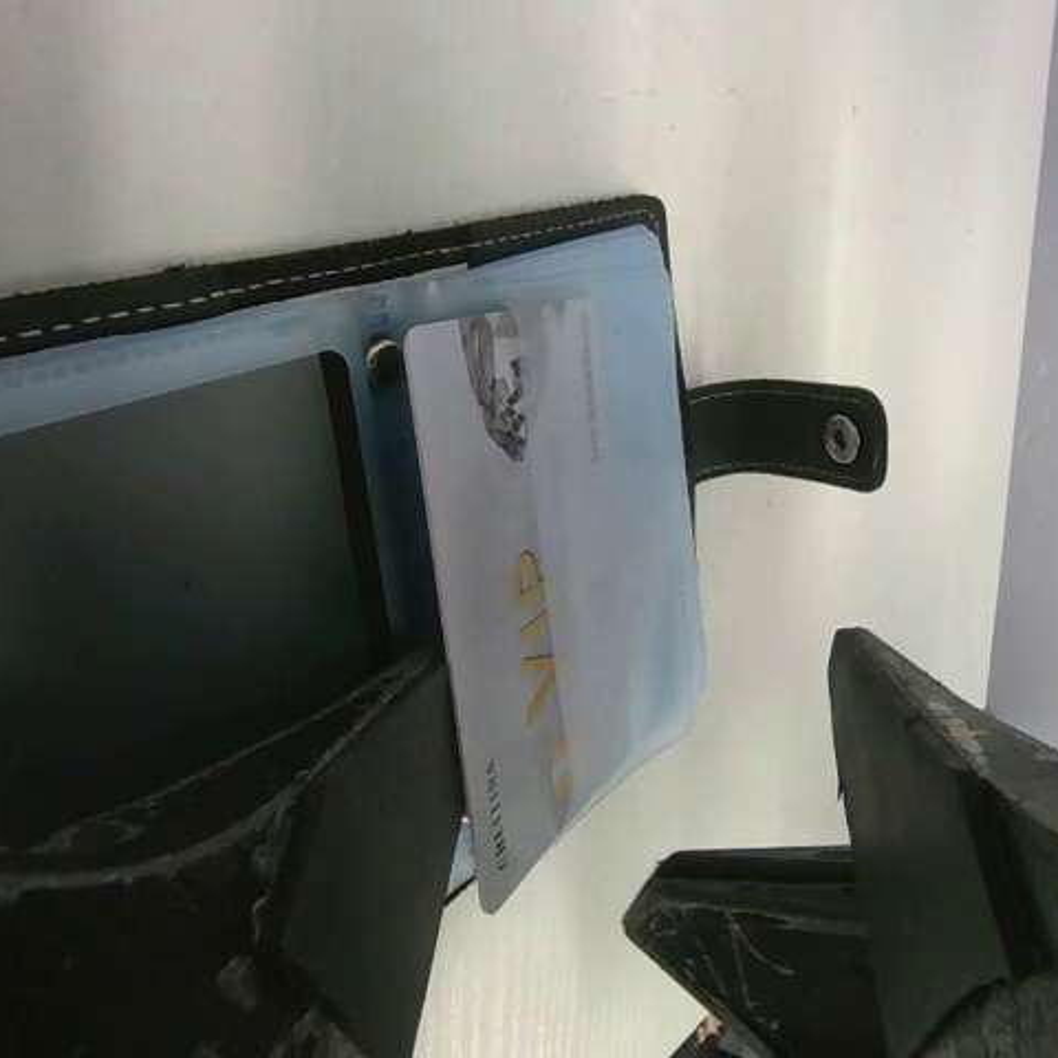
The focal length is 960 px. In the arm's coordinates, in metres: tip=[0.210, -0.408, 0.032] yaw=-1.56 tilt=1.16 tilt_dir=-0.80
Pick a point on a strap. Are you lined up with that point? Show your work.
Strap: pixel (803, 430)
Where the gripper would land if it went straight down: (568, 636)
Error right in the picture ≈ 0.058 m
Error up in the picture ≈ 0.029 m
Picture right, in the arm's axes = (cos(yaw), sin(yaw)) = (cos(-1.56), sin(-1.56)) = (0.011, -1.000)
Picture up, in the arm's axes = (-sin(yaw), cos(yaw)) = (1.000, 0.011)
Move = error right × picture right + error up × picture up = 0.058 × (0.011, -1.000) + 0.029 × (1.000, 0.011) = (0.030, -0.058) m
Target = tip + move = (0.210, -0.408) + (0.030, -0.058) = (0.240, -0.466) m
Distance to move = √(0.030² + (-0.058)²) = 0.065 m
Lined up (within 0.02 m)? 0.065 ≥ 0.02, so no
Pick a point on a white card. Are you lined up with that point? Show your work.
White card: pixel (556, 479)
Where the gripper would land if it went straight down: (568, 636)
Error right in the picture ≈ -0.001 m
Error up in the picture ≈ 0.026 m
Picture right, in the arm's axes = (cos(yaw), sin(yaw)) = (cos(-1.56), sin(-1.56)) = (0.011, -1.000)
Picture up, in the arm's axes = (-sin(yaw), cos(yaw)) = (1.000, 0.011)
Move = error right × picture right + error up × picture up = -0.001 × (0.011, -1.000) + 0.026 × (1.000, 0.011) = (0.026, 0.001) m
Target = tip + move = (0.210, -0.408) + (0.026, 0.001) = (0.236, -0.407) m
Distance to move = √(0.026² + 0.001²) = 0.026 m
Lined up (within 0.02 m)? 0.026 ≥ 0.02, so no
